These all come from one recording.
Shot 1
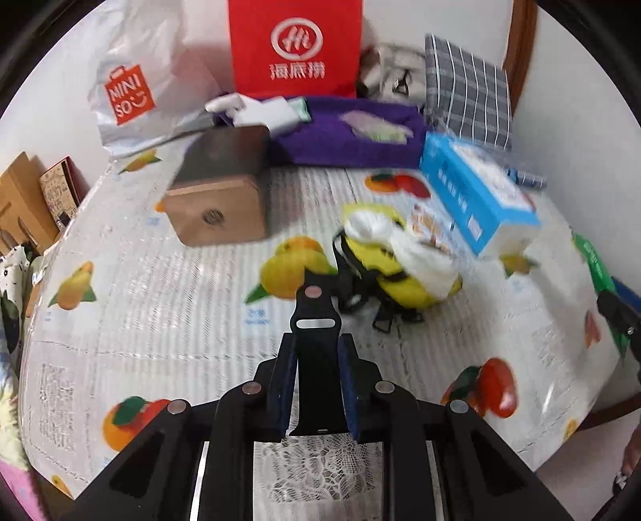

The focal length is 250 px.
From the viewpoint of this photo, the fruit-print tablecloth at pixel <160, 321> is 6 inches away.
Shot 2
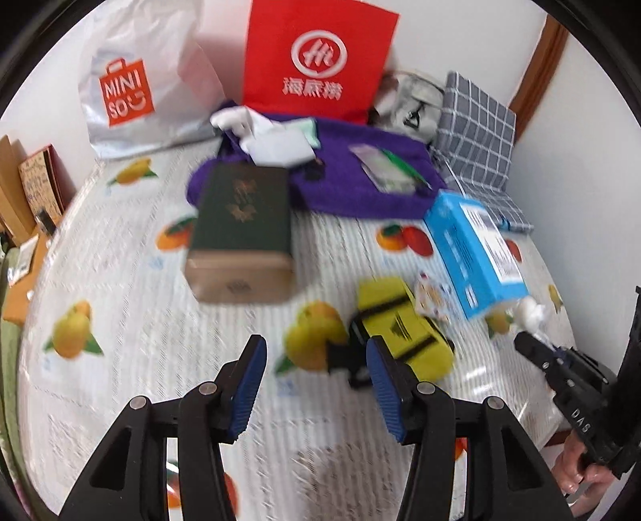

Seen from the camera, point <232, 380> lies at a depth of 3 inches.
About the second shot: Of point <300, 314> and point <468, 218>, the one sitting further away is point <468, 218>.
